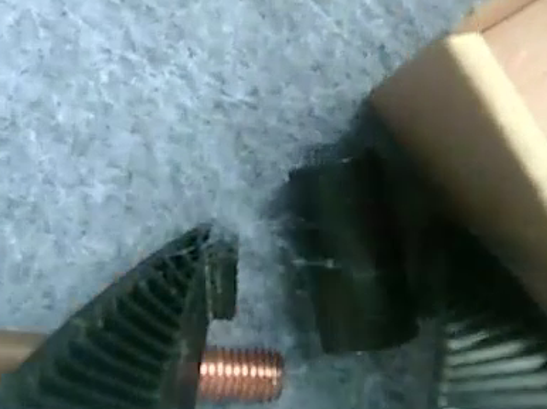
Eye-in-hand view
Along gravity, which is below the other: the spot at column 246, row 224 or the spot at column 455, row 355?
The spot at column 246, row 224.

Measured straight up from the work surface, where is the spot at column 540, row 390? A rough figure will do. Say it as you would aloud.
Five centimetres.

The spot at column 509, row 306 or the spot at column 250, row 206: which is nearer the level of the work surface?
The spot at column 250, row 206.

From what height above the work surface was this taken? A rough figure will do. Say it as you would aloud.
Thirteen centimetres.

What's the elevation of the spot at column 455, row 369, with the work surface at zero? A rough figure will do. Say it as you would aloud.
Four centimetres.

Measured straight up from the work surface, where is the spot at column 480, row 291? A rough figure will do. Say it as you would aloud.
Three centimetres.

